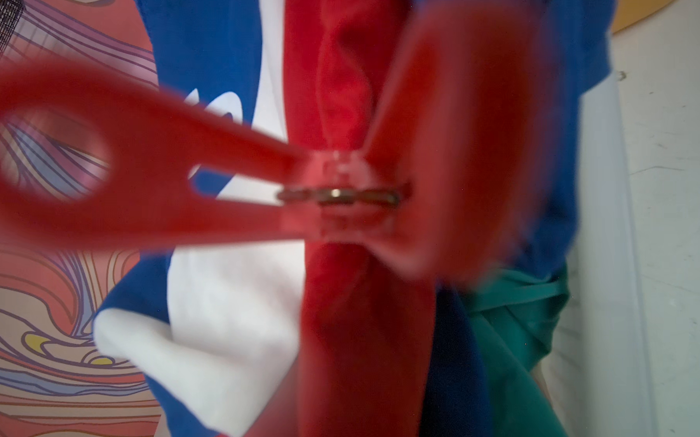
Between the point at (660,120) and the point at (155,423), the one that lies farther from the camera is the point at (155,423).
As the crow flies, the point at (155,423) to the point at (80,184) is 51 cm.
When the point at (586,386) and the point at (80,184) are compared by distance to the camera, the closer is the point at (586,386).
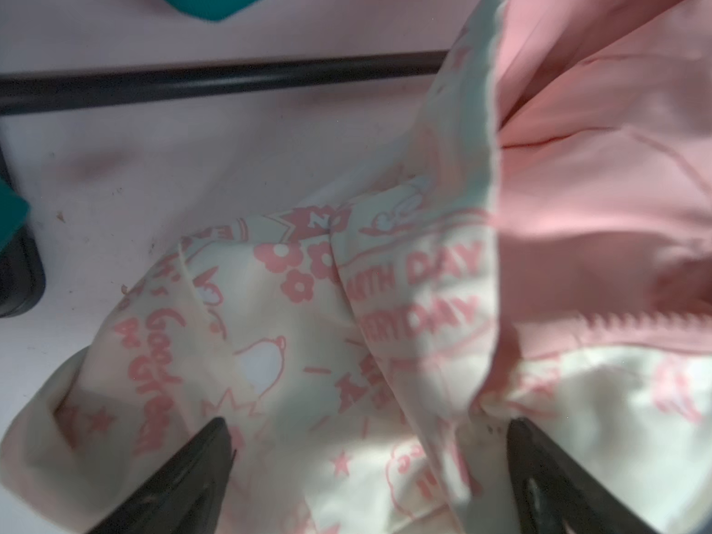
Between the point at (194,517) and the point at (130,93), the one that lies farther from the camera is the point at (130,93).
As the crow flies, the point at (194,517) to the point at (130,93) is 24 cm.
